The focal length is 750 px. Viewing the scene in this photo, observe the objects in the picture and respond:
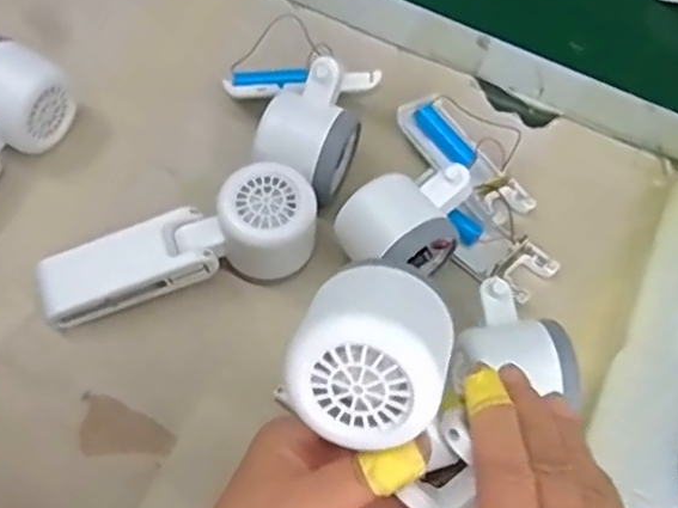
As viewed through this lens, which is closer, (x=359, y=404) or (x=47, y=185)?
(x=359, y=404)

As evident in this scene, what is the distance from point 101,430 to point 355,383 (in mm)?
213

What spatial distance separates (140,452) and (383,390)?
0.20 metres

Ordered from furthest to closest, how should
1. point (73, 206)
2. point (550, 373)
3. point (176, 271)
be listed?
point (73, 206), point (176, 271), point (550, 373)

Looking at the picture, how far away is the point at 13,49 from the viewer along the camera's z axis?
0.46 meters

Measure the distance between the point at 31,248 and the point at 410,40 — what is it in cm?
29.6

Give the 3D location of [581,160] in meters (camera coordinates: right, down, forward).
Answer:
(0.161, -0.061, 0.510)

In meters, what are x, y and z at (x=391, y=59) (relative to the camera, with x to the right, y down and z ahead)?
(0.036, -0.134, 0.534)

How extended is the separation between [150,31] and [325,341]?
359 mm

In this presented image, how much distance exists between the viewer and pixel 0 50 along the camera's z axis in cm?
45.3

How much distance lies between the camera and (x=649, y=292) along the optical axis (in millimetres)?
468

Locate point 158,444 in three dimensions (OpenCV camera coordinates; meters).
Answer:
(-0.103, 0.108, 0.412)

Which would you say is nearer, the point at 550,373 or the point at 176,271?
the point at 550,373

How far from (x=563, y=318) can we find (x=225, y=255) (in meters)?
0.21

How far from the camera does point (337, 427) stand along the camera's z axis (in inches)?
10.79

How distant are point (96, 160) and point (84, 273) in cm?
9.8

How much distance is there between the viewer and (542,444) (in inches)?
10.89

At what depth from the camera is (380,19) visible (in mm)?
554

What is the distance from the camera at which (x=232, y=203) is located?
431mm

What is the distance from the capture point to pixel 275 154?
0.45 metres

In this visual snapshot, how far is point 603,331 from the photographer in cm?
45.4

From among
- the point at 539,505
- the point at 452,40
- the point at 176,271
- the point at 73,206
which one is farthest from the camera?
the point at 452,40
